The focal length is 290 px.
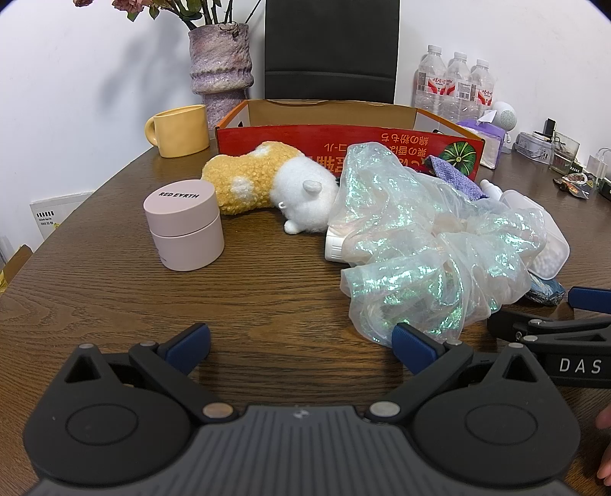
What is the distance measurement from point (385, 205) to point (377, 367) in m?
0.09

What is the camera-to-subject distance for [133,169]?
0.40 metres

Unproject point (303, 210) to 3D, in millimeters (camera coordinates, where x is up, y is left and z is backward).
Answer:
(37, 1, -225)

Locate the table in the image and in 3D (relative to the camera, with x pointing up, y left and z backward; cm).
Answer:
[114, 305], at (-3.4, 13.8, -17.2)

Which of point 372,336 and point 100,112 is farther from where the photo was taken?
point 100,112

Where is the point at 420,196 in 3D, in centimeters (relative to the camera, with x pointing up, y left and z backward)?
(3.7, -6.9, -15.9)

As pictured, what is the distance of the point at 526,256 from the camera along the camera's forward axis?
0.436 ft

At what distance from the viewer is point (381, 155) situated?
173 millimetres

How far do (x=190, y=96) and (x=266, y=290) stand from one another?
2.024 ft

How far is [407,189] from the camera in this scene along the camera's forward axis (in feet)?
0.52

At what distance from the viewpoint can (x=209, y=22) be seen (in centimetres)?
39.0

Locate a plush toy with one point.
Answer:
[263,179]

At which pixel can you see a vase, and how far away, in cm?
(222, 68), 44.1 cm

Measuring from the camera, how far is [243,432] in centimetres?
5.2

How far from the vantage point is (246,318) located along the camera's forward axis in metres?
0.17

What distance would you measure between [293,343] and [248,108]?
44.9 cm

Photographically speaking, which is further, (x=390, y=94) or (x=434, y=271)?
(x=390, y=94)

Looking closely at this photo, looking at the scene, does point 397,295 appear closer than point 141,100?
Yes

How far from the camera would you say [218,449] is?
46 millimetres

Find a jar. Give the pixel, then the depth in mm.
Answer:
(183, 225), 180 mm
